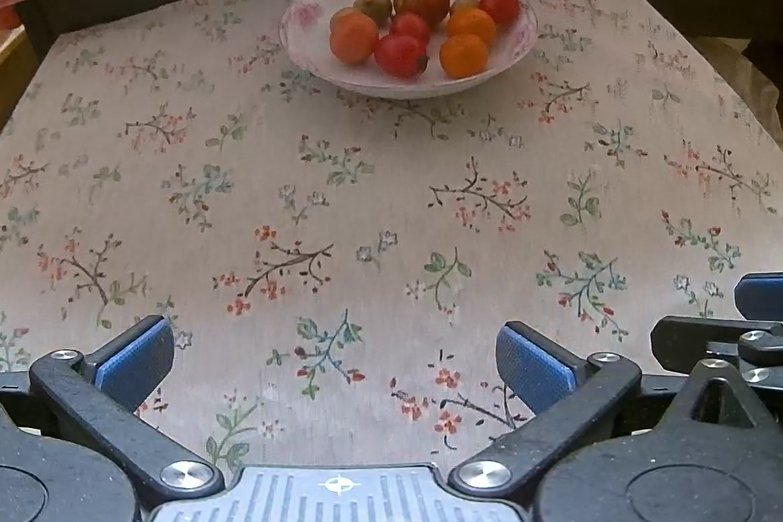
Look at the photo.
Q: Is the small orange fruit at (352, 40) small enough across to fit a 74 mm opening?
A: yes
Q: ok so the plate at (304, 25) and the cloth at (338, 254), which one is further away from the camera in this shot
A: plate
